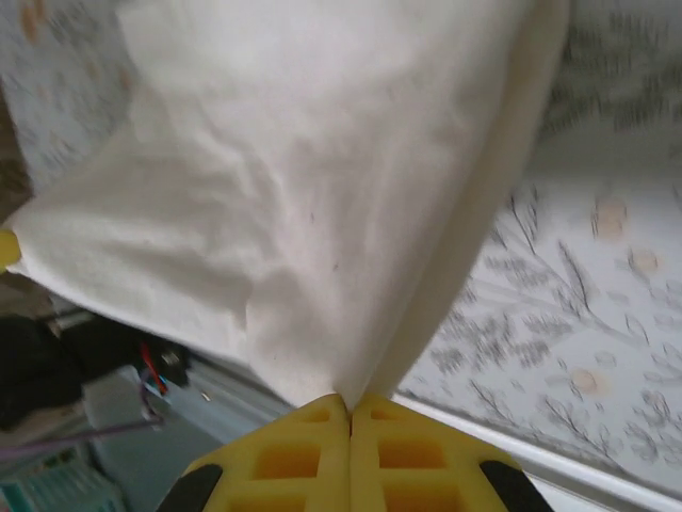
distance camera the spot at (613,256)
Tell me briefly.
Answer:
Along the camera's viewing axis, the spot at (613,256) is 14.8 centimetres out.
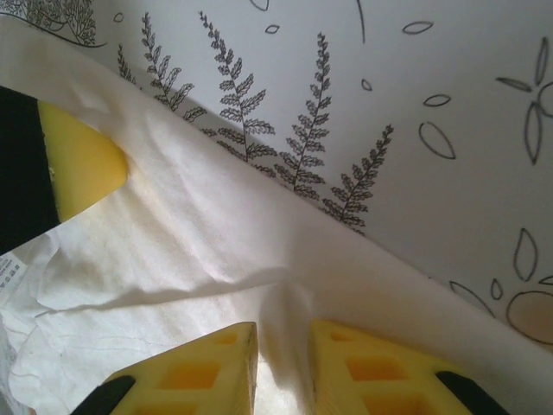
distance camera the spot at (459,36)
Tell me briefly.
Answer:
Along the camera's viewing axis, the spot at (459,36) is 6.5 centimetres out.
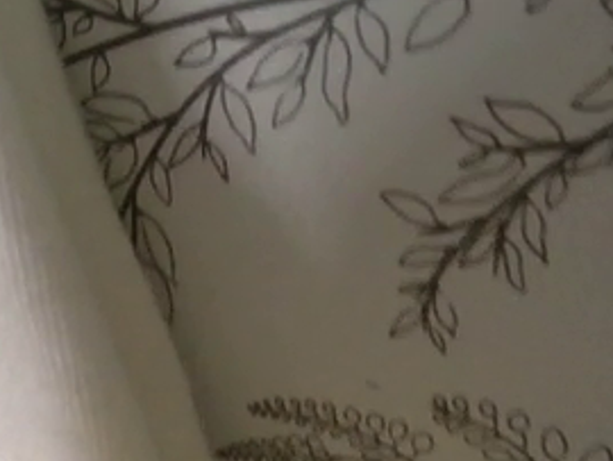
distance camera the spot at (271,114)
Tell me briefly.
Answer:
Along the camera's viewing axis, the spot at (271,114) is 7.6 centimetres out.
